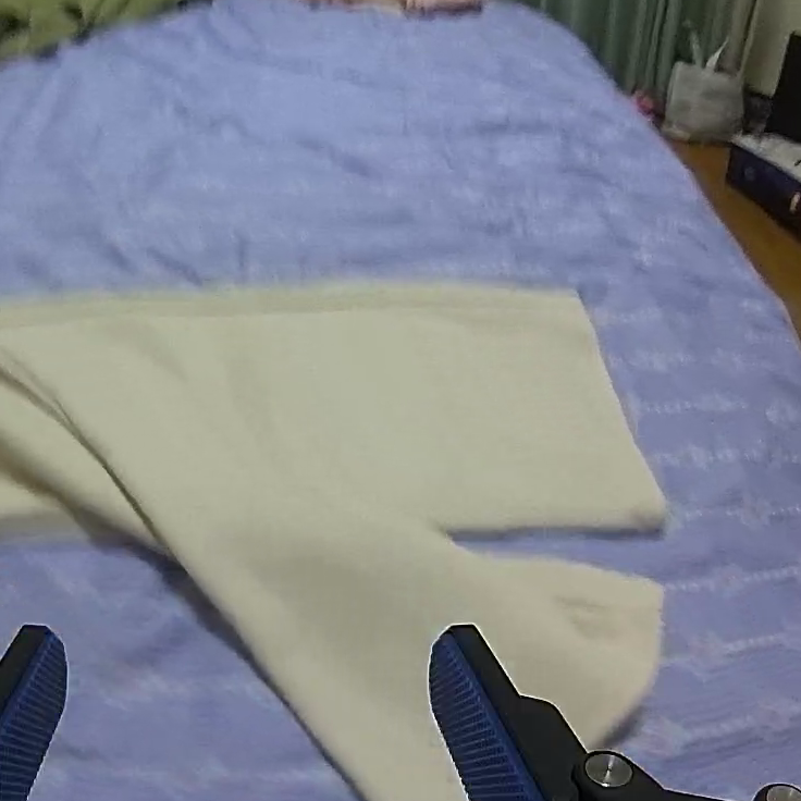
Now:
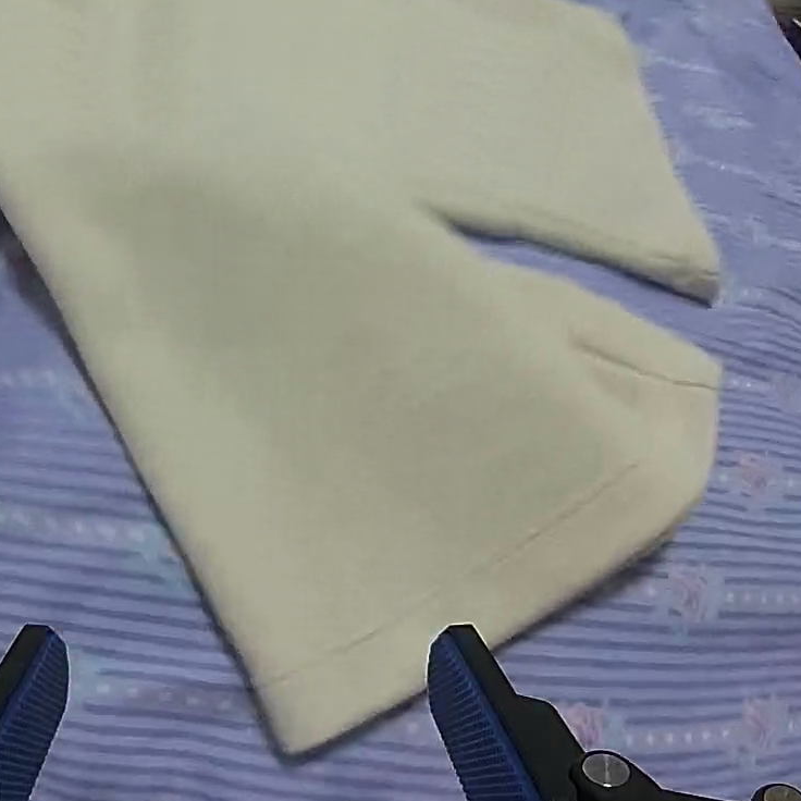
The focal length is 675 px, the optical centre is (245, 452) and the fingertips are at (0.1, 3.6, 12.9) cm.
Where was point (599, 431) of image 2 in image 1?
[579, 663]
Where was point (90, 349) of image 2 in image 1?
[268, 663]
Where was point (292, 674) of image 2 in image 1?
out of view
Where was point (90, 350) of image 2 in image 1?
[269, 664]
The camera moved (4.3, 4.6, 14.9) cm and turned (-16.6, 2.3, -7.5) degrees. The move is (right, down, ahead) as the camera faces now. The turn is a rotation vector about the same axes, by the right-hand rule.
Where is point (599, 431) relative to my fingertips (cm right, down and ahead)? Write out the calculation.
In image 1: (579, 663)
Lens distortion: too large to triangulate
Depth ~ 21.5 cm
Right of the camera ~ 12.5 cm
Down from the camera ~ -0.7 cm
Offset = (right, down, depth) - fingertips = (12.5, -0.7, 21.5) - (0.1, 3.6, 12.9) = (12.4, -4.3, 8.6) cm
Between the fingers? no
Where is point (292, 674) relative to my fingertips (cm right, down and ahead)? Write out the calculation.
In image 1: out of view, so can't triangulate
Depth ~ 19.6 cm
Right of the camera ~ 1.4 cm
Down from the camera ~ 6.7 cm
Offset = (right, down, depth) - fingertips = (1.4, 6.7, 19.6) - (0.1, 3.6, 12.9) = (1.3, 3.1, 6.7) cm
Between the fingers? no
